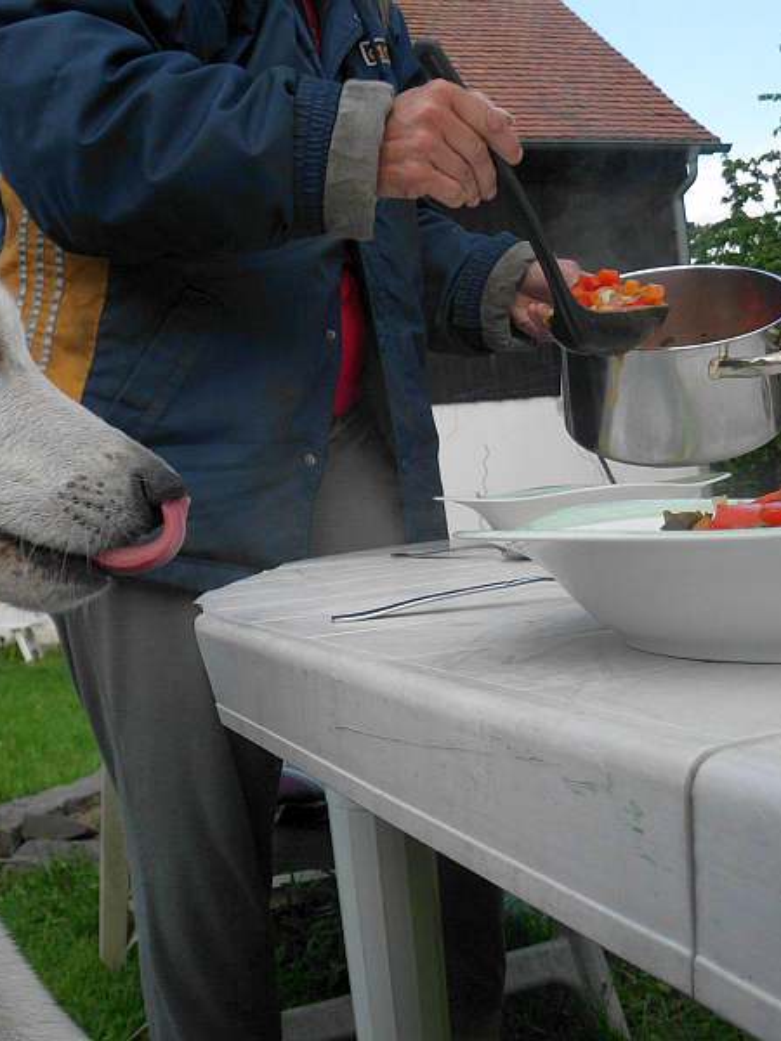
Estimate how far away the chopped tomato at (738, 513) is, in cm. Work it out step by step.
Opposite edges: (710, 515), (762, 514)
Real span ≈ 3.1 cm
Span in the image = √((762 - 710)² + (515 - 514)²) = 52 px
Focal length ≈ 1080 px
Distance from the camera = focal length × real span / span in the image = 1080 × 3.1 / 52 = 64.4 cm
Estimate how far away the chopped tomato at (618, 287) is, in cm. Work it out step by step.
Opposite edges: (570, 290), (664, 290)
Real span ≈ 13.2 cm
Span in the image = 664 - 570 = 94 px
Distance from the camera = focal length × real span / span in the image = 1080 × 13.2 / 94 = 151.7 cm
